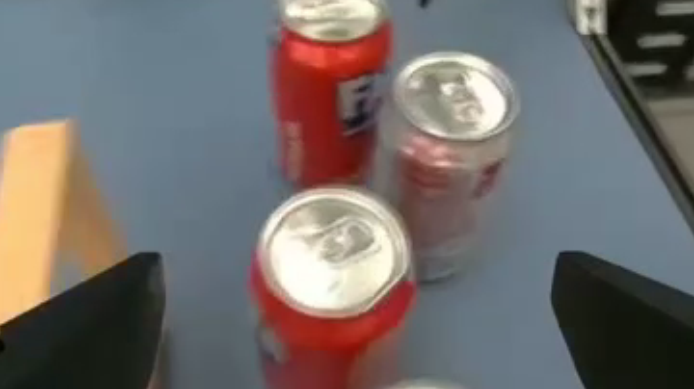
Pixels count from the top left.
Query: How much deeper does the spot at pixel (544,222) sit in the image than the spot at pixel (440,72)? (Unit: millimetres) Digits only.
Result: 118
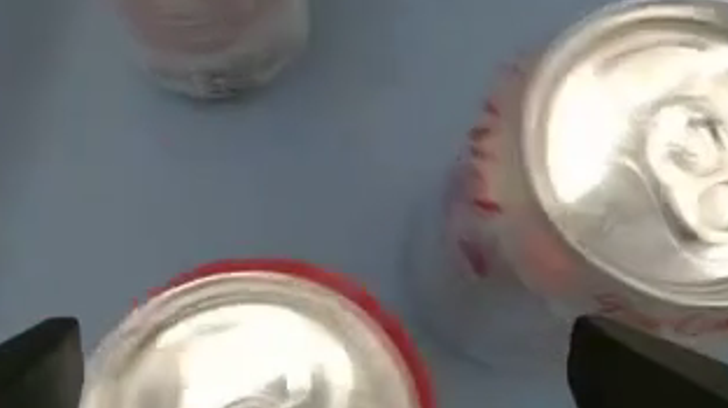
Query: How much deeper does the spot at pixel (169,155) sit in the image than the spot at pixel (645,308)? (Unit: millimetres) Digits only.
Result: 119
